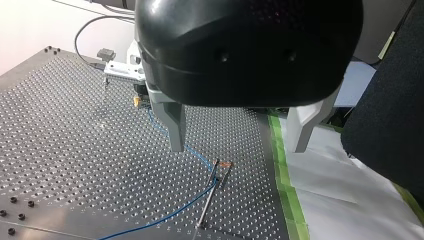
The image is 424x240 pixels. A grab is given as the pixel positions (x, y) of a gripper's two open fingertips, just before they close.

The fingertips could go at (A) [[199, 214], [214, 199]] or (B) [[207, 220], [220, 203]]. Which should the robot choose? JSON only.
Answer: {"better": "A", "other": "slips"}

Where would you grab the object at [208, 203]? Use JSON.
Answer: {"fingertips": [[200, 203], [213, 210]]}

